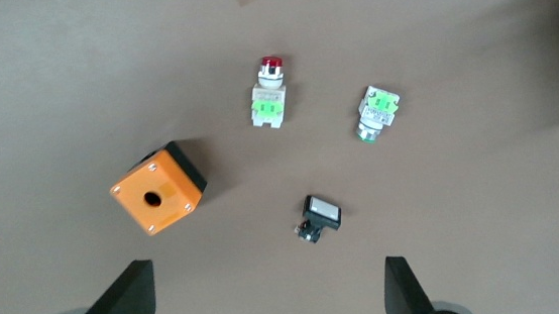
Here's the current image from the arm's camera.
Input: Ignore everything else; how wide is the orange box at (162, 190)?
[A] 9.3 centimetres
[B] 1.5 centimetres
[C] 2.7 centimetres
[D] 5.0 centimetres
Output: A
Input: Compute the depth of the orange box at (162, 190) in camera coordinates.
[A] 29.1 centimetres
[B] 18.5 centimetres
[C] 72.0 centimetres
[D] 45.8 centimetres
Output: D
